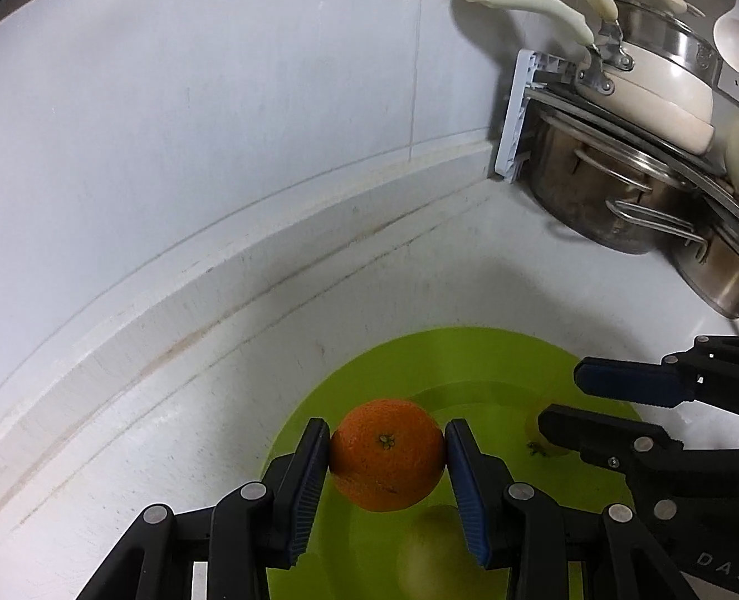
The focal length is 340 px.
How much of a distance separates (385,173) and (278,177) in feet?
0.32

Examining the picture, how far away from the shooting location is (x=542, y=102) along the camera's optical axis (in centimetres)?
27.1

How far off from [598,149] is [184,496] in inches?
15.69

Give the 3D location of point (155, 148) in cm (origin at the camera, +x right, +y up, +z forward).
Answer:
(-11.6, 8.6, 14.6)

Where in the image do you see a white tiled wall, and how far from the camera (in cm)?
(224, 102), 15.9 cm

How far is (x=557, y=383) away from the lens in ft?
0.56

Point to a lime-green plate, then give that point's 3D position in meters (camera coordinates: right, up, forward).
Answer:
(480, 353), at (0.063, -0.029, 0.185)

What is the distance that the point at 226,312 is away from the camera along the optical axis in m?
0.23

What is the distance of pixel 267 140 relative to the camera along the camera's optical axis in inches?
7.66

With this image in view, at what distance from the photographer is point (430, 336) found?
19.0 cm

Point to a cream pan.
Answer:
(654, 83)

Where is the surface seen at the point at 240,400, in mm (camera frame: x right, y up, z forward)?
(-77, -57, 185)

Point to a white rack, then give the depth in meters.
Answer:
(513,112), 0.298 meters

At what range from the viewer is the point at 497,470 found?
81mm

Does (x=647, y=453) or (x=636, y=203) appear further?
(x=636, y=203)

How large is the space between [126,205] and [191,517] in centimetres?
16.5

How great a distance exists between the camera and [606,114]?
0.23 m

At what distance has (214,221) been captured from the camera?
20.1 cm

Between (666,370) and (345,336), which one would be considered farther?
(345,336)

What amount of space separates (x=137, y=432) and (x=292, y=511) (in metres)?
0.16

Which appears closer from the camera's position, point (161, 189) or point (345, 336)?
point (161, 189)
